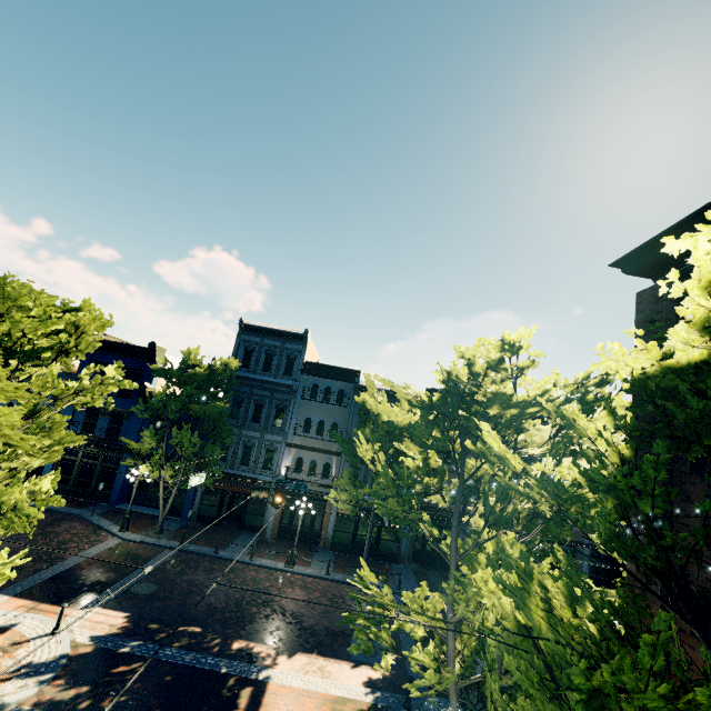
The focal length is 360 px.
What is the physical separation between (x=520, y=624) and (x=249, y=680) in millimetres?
11658

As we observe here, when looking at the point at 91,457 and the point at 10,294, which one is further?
the point at 91,457

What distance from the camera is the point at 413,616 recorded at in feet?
29.3

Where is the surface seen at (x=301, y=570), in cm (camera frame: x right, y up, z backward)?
(-297, -1186, -1961)

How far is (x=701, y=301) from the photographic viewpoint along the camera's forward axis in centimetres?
302

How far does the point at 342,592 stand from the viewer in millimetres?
18250

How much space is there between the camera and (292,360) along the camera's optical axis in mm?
26500

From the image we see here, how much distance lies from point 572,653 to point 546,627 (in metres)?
0.43

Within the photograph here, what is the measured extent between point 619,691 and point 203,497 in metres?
25.9

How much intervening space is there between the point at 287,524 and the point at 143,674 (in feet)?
45.2

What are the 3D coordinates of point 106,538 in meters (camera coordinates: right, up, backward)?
(-13.61, -9.98, -19.41)

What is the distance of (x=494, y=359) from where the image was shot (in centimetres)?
840

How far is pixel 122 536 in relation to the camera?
64.6 ft

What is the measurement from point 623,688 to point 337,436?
769 inches

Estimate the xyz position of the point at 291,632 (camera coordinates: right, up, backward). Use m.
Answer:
(-2.54, -11.01, -14.12)

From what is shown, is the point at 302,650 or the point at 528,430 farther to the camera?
the point at 302,650

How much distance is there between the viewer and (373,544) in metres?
23.7

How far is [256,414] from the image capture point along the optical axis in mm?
26016

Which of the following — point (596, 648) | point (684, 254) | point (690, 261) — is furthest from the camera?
point (684, 254)

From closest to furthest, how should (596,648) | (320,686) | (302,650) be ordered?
(596,648) < (320,686) < (302,650)

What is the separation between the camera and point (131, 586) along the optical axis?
1529 cm

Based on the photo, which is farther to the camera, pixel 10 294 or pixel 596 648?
pixel 10 294

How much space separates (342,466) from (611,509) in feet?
71.5
